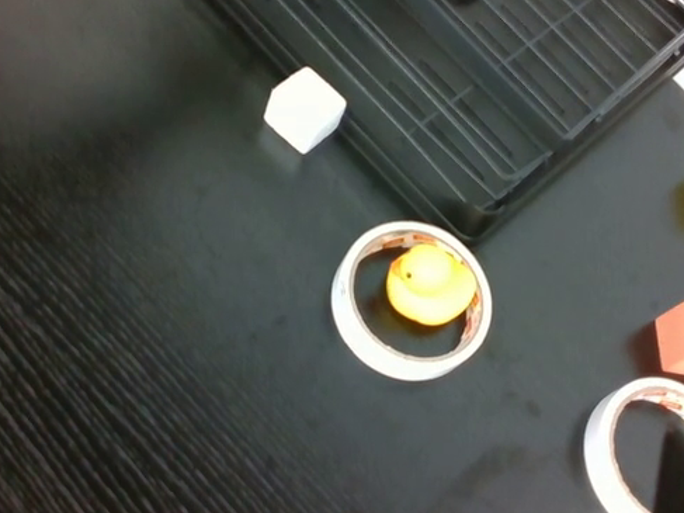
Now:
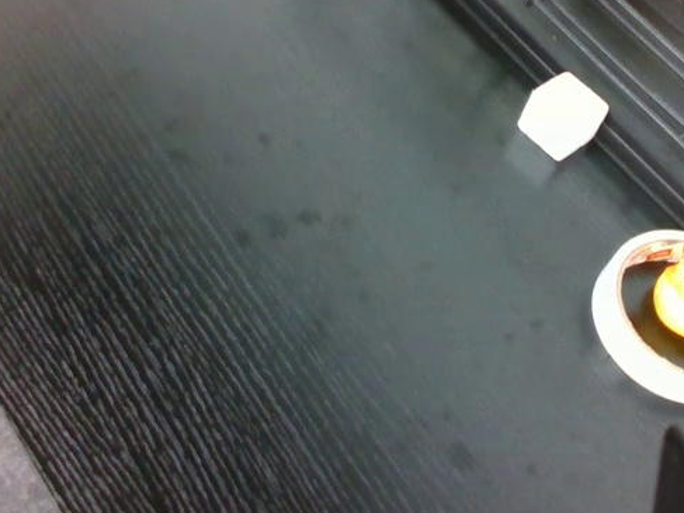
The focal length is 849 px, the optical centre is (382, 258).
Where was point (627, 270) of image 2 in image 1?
[361, 262]
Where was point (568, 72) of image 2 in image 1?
[308, 66]
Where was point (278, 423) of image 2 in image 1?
[25, 450]
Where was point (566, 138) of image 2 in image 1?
[309, 133]
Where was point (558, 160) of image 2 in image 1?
[303, 153]
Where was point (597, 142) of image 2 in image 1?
[341, 132]
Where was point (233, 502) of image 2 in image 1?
out of view
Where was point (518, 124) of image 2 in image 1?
[265, 118]
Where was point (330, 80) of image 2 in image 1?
[67, 83]
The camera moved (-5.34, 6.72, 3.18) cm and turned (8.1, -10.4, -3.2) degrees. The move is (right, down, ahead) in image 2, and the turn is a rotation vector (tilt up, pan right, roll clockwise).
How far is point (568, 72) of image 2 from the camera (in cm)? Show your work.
In image 1: (308, 66)
Lens distortion: small
With the camera's turn undone = (308, 66) rotated by (-8.1, 10.4, 3.2) degrees = (470, 190)
Parallax in y = 190 - 72 = 118 px
Pixels from centre = 190 - 258 = -68 px
Depth = (focal length · move down - pixels from centre · move ahead) / parallax = (849 · 6.72 - (-68) · 3.18) / 118 = (5705.28 - (-216.24)) / 118 = 5921.52 / 118 = 50.2 cm
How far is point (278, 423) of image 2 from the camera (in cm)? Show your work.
In image 1: (25, 450)
Lens distortion: small
With the camera's turn undone = (25, 450) rotated by (-8.1, 10.4, 3.2) degrees = (172, 550)
Parallax in y = 550 - 423 = 127 px
Pixels from centre = 550 - 258 = 292 px
Depth = (focal length · move down - pixels from centre · move ahead) / parallax = (849 · 6.72 - 292 · 3.18) / 127 = (5705.28 - 928.56) / 127 = 4776.72 / 127 = 37.6 cm
